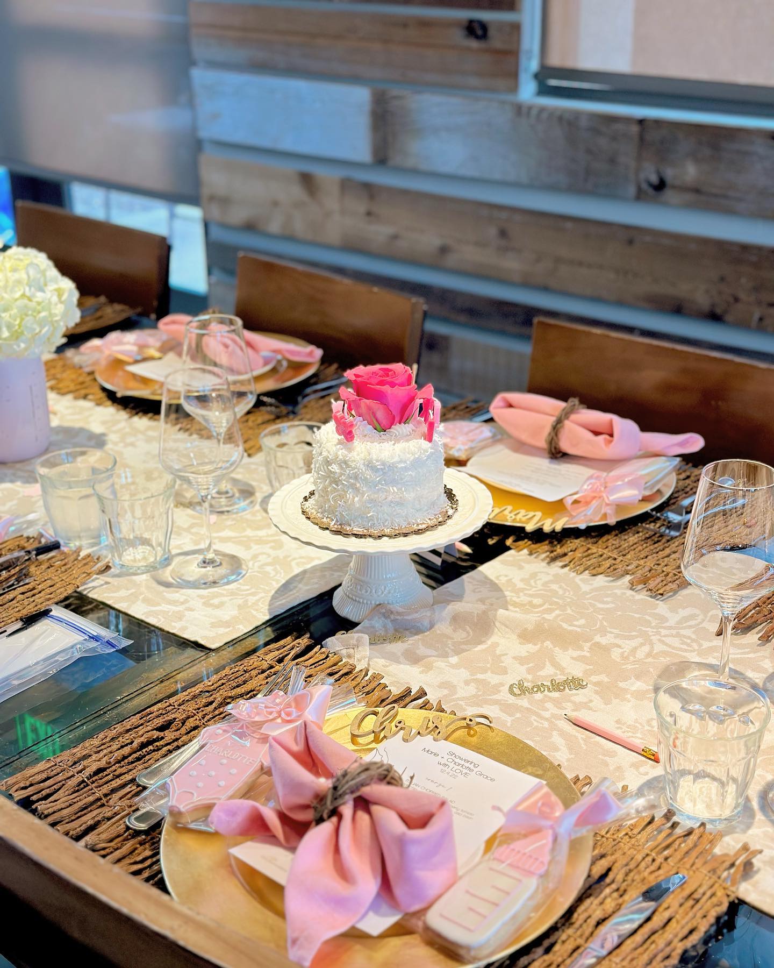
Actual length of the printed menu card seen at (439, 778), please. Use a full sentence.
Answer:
Along its longest axis, the printed menu card seen at (439, 778) measures 0.21 meters.
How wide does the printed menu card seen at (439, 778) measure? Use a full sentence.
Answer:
A grasp on the printed menu card seen at (439, 778) requires a jaw opening of about 0.11 meters.
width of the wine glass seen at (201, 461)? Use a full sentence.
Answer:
Width-wise, the wine glass seen at (201, 461) comes in at 0.08 meters.
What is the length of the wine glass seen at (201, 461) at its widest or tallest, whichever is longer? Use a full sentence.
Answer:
Tip to tip, the wine glass seen at (201, 461) measures about 0.22 meters.
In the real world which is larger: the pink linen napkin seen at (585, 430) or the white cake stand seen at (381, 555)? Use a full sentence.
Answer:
Taking the pink linen napkin seen at (585, 430) and the white cake stand seen at (381, 555) at their real sizes, the bigger is the pink linen napkin.
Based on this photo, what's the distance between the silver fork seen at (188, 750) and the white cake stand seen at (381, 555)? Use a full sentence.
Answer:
The actual distance between the silver fork seen at (188, 750) and the white cake stand seen at (381, 555) is close to 0.28 meters.
